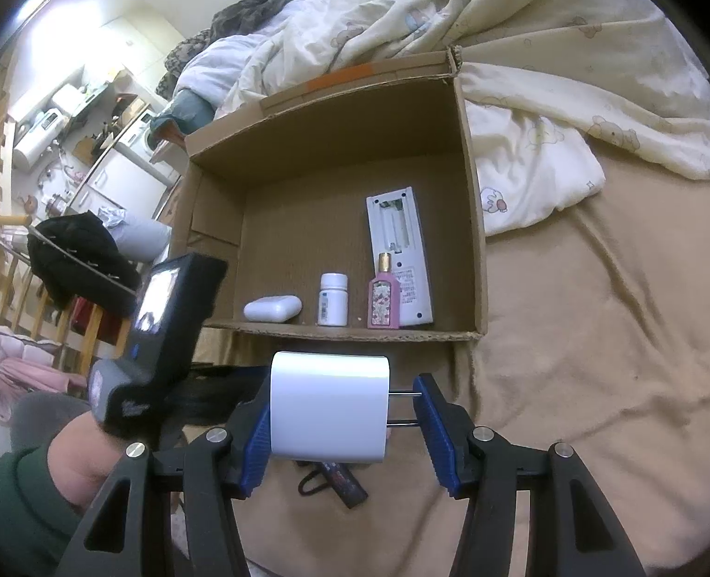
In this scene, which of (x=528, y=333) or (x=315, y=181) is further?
(x=315, y=181)

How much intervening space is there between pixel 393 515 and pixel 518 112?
411mm

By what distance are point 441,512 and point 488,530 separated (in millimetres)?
168

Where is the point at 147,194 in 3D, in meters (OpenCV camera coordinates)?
(-1.931, -0.924, 2.056)

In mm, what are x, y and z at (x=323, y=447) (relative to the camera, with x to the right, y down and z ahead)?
(-11, 54, 87)

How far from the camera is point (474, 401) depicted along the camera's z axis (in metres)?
0.187

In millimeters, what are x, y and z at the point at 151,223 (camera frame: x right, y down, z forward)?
(-1432, -491, 1614)

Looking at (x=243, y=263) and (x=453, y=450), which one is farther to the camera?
(x=243, y=263)

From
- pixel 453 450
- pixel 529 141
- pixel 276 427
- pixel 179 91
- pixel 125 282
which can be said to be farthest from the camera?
pixel 125 282

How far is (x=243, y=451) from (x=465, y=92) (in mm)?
381

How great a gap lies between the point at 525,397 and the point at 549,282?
0.098 m

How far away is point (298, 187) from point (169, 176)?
9.109 feet

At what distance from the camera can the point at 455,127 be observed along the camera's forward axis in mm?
211

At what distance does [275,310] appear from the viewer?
262 millimetres

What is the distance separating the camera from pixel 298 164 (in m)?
0.295

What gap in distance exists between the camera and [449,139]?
230 mm

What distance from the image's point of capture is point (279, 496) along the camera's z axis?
208 mm

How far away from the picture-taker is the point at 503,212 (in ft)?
0.746

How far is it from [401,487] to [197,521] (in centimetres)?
18.7

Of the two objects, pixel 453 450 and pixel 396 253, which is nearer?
pixel 453 450

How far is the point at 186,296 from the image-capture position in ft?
0.453

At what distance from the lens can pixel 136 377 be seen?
10.9 centimetres

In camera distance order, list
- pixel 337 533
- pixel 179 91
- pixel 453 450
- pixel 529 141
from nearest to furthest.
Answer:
1. pixel 453 450
2. pixel 337 533
3. pixel 529 141
4. pixel 179 91
